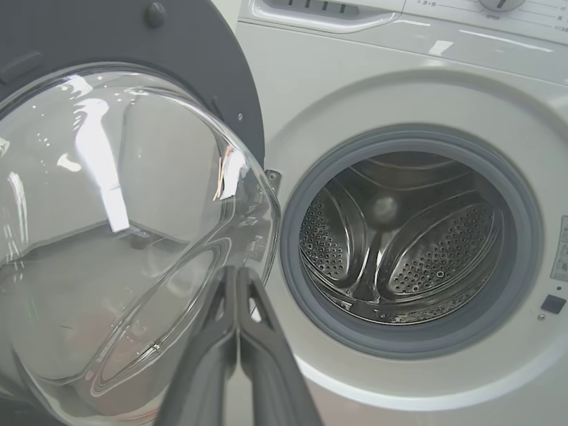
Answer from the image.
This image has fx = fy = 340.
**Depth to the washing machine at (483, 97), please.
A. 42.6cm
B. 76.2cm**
A

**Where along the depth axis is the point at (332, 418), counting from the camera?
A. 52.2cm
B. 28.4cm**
A

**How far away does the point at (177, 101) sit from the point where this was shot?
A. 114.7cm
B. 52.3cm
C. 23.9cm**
C

